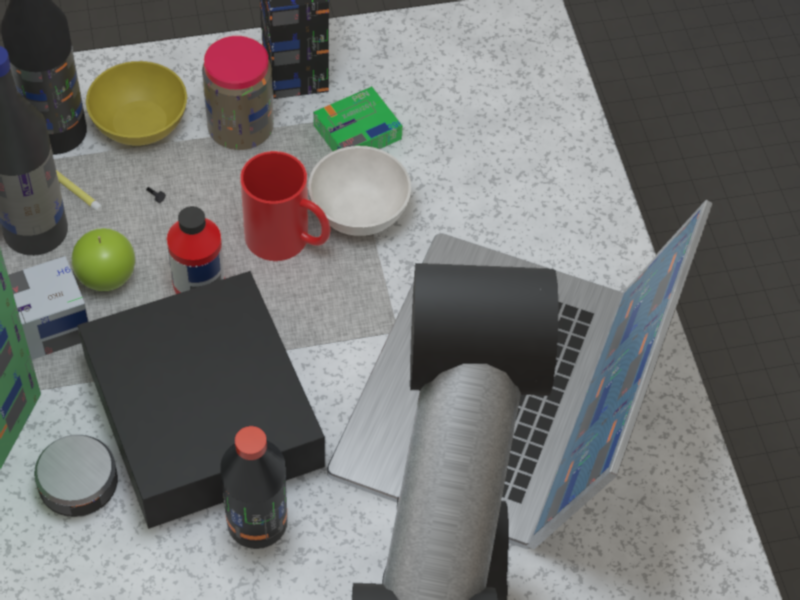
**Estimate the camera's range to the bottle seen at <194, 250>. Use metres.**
Approx. 1.85 m.

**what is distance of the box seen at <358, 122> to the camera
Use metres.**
Approx. 2.05 m.

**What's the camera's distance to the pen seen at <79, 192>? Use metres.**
Approx. 1.99 m.

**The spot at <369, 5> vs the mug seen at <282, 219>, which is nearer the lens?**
The mug seen at <282, 219>.

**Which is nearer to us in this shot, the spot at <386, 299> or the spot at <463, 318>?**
The spot at <463, 318>.

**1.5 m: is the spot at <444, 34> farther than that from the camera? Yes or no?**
Yes.

